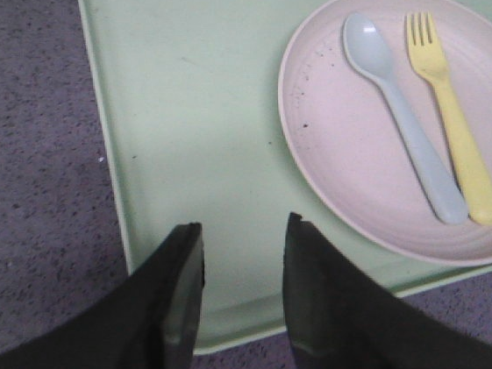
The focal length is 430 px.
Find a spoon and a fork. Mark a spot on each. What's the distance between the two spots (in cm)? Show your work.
Spoon: at (367, 49), depth ≈ 30.6 cm
Fork: at (427, 55), depth ≈ 31.9 cm
Gap in the image plane ≈ 4.8 cm
Depth gap = 31.9 - 30.6 = 1.3 cm
Straight-line distance = √(gap in the image plane² + depth gap²) = √(4.8² + 1.3²) = 5.0 cm
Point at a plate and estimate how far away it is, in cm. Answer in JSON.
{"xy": [343, 139], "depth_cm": 28.5}
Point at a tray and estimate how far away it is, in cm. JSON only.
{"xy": [187, 38], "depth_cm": 29.6}
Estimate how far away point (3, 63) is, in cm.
26.7
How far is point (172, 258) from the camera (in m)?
0.095
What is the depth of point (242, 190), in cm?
26.3
